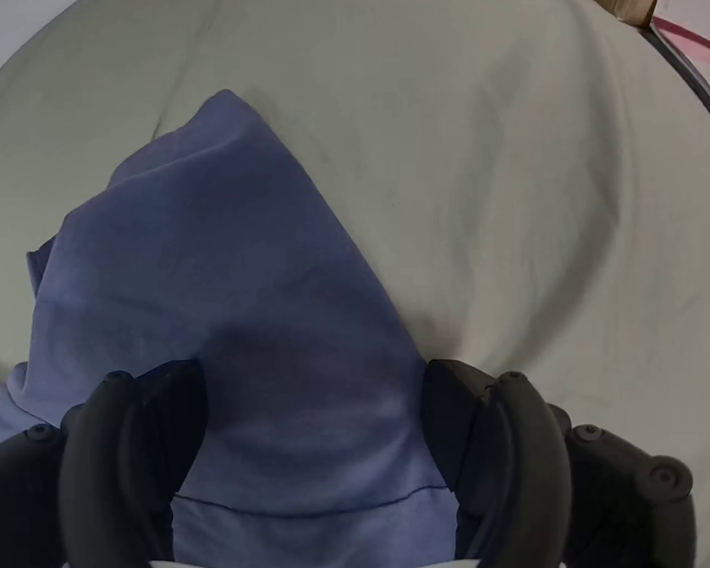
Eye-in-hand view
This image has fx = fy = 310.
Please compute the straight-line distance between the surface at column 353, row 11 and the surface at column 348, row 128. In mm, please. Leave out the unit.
107
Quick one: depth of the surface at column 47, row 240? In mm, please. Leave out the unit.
124
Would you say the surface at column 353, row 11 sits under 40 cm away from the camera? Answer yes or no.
Yes.
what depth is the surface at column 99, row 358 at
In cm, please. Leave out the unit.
11.2
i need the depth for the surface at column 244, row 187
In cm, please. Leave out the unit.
12.3
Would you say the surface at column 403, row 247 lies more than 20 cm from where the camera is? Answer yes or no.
No.
